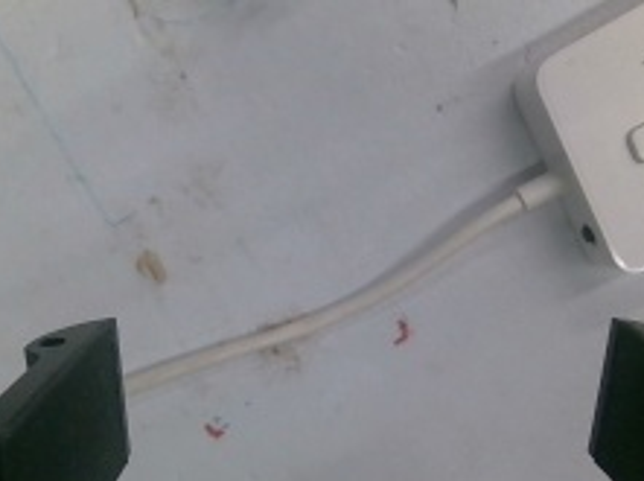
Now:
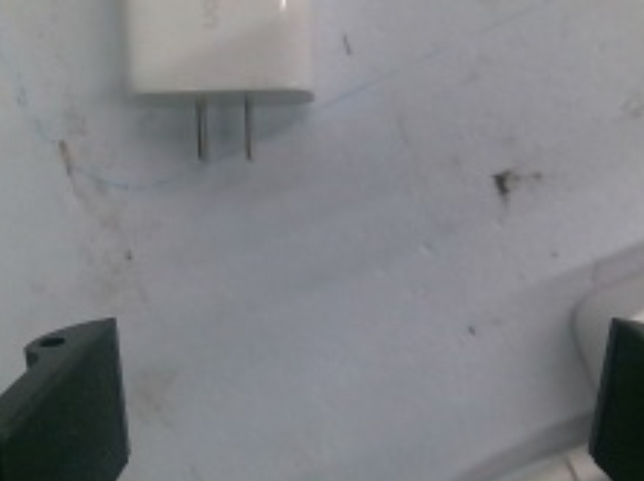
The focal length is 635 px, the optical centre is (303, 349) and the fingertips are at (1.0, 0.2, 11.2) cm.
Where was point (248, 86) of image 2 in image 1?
out of view
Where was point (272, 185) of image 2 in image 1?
[285, 12]
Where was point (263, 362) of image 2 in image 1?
[287, 150]
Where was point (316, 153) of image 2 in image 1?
out of view
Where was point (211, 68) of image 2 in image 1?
out of view
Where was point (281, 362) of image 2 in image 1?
[300, 148]
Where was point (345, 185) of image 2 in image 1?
[338, 6]
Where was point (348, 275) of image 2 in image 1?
[345, 75]
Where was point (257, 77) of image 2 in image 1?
out of view
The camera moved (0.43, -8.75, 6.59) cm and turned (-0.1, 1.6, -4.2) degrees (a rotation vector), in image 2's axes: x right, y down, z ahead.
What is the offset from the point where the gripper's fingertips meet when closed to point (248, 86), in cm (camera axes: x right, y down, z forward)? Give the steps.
Match in image 1: out of view, so can't triangulate
Estimated depth ≈ 15.3 cm
Right of the camera = (x - centre x) * depth / focal length = (248 - 303) * 15.3 / 635 = -1.3 cm
Down from the camera = (y - centre y) * depth / focal length = (86 - 349) * 15.3 / 635 = -6.3 cm
Offset = (right, down, depth) - fingertips = (-1.3, -6.3, 15.3) - (1.0, 0.2, 11.2) = (-2.3, -6.5, 4.1) cm
Between the fingers? no
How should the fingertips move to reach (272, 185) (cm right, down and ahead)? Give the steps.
Match in image 1: (285, 12)
Lens distortion: small
Without the rotation = (285, 12) rotated by (0.1, -1.6, 4.2) degrees = (292, 9)
Parallax in y = 9 - 185 = -176 px
Pixels from centre = 9 - 349 = -340 px
Depth = (focal length * move down - pixels from centre * move ahead) / parallax = (635 * (-8.75) - (-340) * 6.59) / (-176) = (-5556.25 - (-2240.6)) / (-176) = -3315.65 / (-176) = 18.8 cm
Right of the camera = (x - centre x) * depth / focal length = (272 - 303) * 18.8 / 635 = -0.9 cm
Down from the camera = (y - centre y) * depth / focal length = (185 - 349) * 18.8 / 635 = -4.9 cm
Offset = (right, down, depth) - fingertips = (-0.9, -4.9, 18.8) - (1.0, 0.2, 11.2) = (-1.9, -5.1, 7.6) cm
Between the fingers? no
